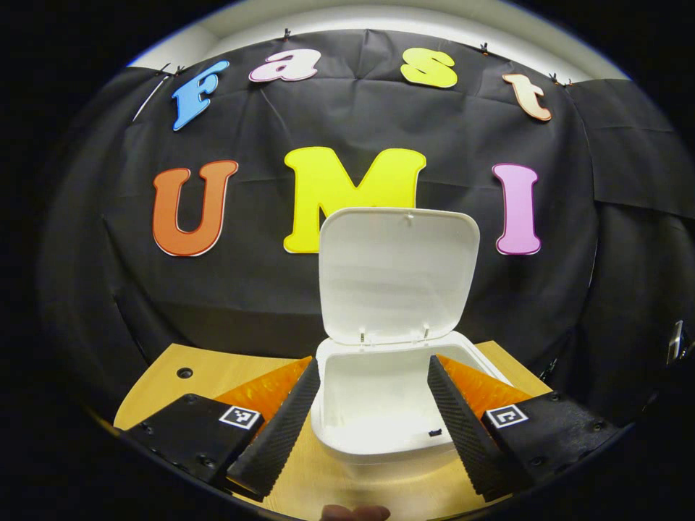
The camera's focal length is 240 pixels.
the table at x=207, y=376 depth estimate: 46.4 centimeters
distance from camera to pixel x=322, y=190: 50.3 centimeters
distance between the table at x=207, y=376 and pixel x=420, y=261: 62.1 centimeters
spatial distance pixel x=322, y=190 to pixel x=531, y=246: 58.8 centimeters
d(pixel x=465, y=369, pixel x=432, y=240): 17.7 centimeters
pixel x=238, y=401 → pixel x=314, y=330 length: 50.8 centimeters
